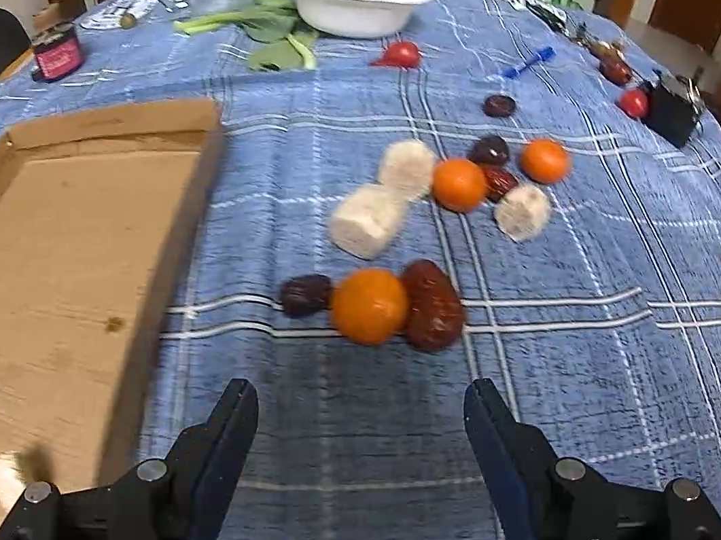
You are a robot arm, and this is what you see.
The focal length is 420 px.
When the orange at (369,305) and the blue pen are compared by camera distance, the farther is the blue pen.
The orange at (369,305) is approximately 3 cm in width.
